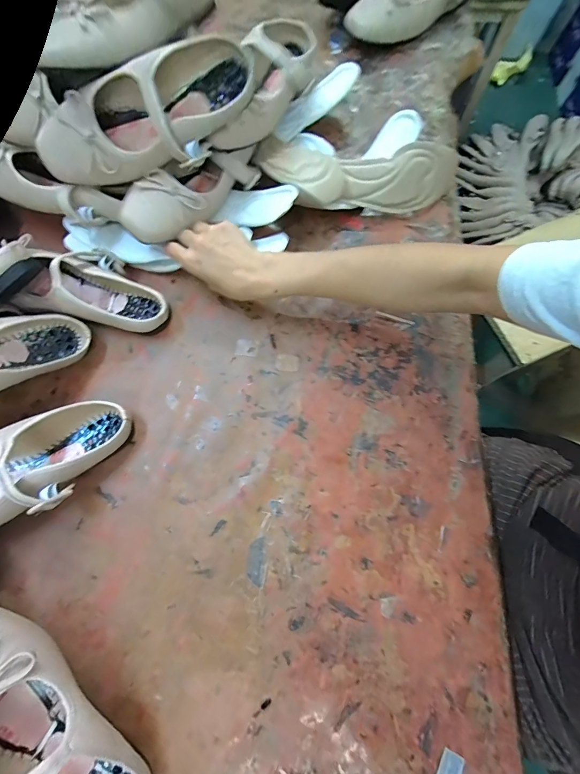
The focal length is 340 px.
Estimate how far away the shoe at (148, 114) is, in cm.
38.4
